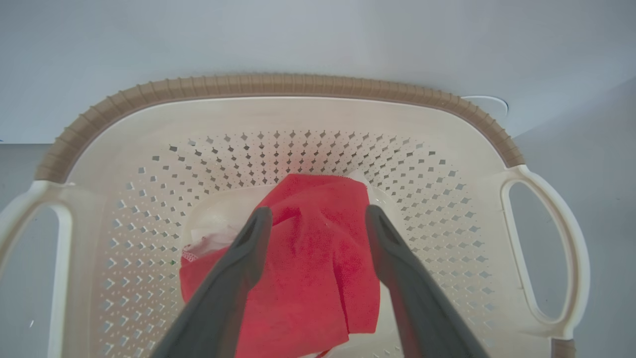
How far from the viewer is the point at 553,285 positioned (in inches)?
11.87
